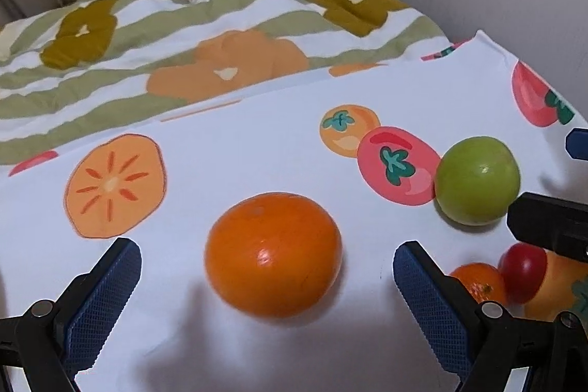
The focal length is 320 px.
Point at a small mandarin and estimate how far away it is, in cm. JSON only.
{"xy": [480, 284], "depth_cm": 11.4}
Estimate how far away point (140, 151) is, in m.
0.217
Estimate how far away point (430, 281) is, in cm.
8.1
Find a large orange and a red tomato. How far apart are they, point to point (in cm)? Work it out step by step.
Large orange: at (274, 253), depth ~ 11.9 cm
Red tomato: at (522, 271), depth ~ 12.0 cm
Offset in the image plane ~ 13.5 cm
Depth offset = 12.0 - 11.9 = 0.1 cm
Total distance = sqrt(offset in the image plane**2 + depth offset**2) = sqrt(13.5**2 + 0.1**2) = 13.5 cm
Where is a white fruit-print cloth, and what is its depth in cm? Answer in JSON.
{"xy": [271, 380], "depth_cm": 12.3}
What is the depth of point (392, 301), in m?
0.143
